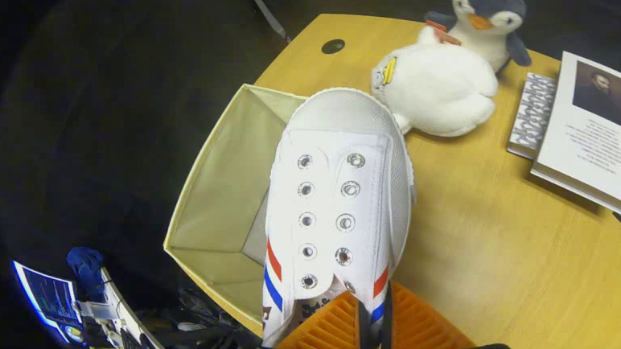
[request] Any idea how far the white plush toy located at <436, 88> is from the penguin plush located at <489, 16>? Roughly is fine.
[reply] Somewhere around 14 cm.
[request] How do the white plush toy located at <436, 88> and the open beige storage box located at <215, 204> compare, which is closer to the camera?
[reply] It's the white plush toy.
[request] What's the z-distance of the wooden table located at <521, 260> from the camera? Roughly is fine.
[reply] 26 cm from the camera.
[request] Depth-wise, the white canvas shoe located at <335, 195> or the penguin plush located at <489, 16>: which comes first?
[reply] That's the white canvas shoe.
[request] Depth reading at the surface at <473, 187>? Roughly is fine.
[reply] Maybe 33 cm.
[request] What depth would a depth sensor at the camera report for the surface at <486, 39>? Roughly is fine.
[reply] The camera is 27 cm from the surface at <486, 39>.
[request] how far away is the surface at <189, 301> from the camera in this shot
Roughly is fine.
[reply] 91 cm or so.
